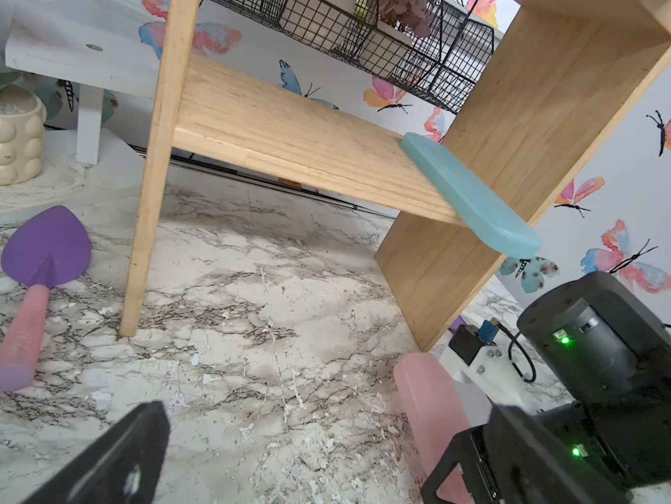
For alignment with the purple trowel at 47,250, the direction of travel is left.
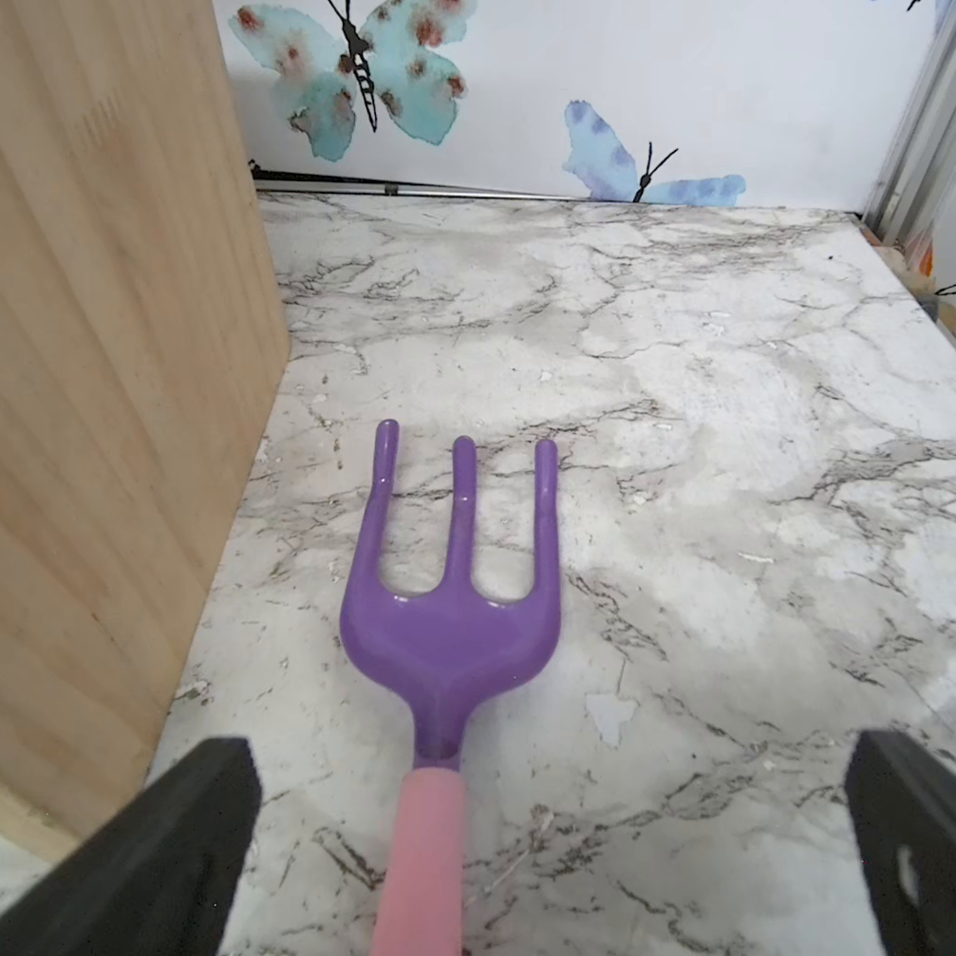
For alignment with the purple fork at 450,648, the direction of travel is left.
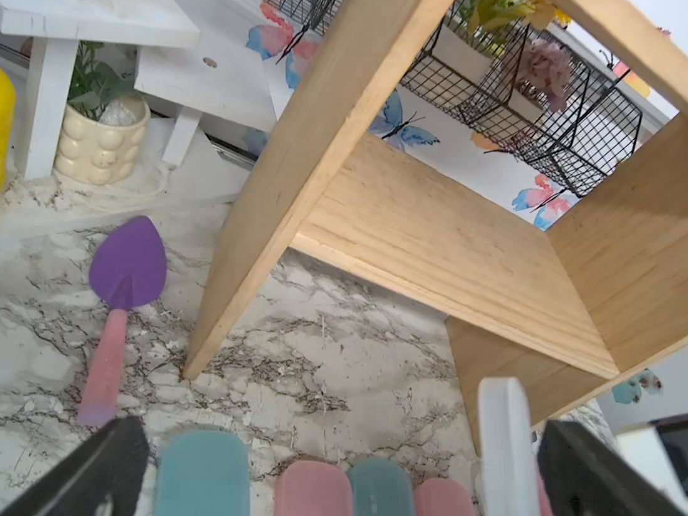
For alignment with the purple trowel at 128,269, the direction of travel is left.
